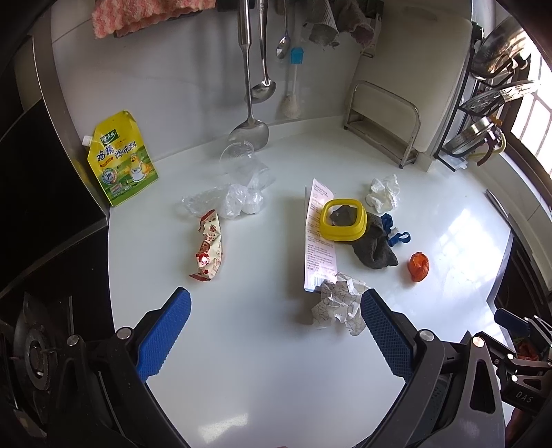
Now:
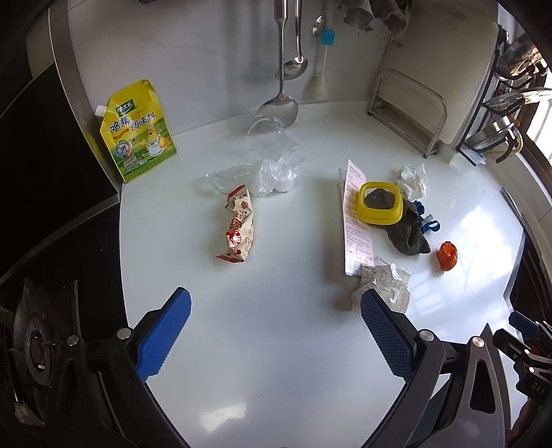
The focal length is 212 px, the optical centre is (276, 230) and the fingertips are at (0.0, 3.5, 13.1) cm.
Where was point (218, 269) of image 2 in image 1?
[190, 287]
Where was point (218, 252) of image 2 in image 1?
[191, 272]
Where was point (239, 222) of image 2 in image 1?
[208, 245]
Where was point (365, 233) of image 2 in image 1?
[329, 249]
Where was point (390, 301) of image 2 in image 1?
[349, 315]
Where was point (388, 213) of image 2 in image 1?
[350, 229]
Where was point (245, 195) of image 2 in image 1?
[214, 219]
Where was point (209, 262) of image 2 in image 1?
[183, 280]
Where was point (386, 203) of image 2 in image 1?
[350, 220]
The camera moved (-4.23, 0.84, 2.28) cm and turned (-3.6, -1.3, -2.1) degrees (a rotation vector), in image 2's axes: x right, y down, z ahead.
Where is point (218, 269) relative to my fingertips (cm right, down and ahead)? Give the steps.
In image 1: (190, 287)
Lens distortion: too large to triangulate
Estimated depth ≈ 25.6 cm
Right of the camera ≈ -7.3 cm
Down from the camera ≈ 4.9 cm
From the fingertips = (right, down, depth) - fingertips = (-7.3, 4.9, 25.6) - (0.0, 3.5, 13.1) = (-7.3, 1.4, 12.5) cm
Is that point where the fingertips would close? no
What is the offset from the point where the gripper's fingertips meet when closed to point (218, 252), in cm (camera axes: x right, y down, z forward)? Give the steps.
In image 1: (191, 272)
Lens distortion: too large to triangulate
Estimated depth ≈ 26.9 cm
Right of the camera ≈ -7.5 cm
Down from the camera ≈ 2.9 cm
From the fingertips = (right, down, depth) - fingertips = (-7.5, 2.9, 26.9) - (0.0, 3.5, 13.1) = (-7.5, -0.6, 13.8) cm
Is that point where the fingertips would close? no
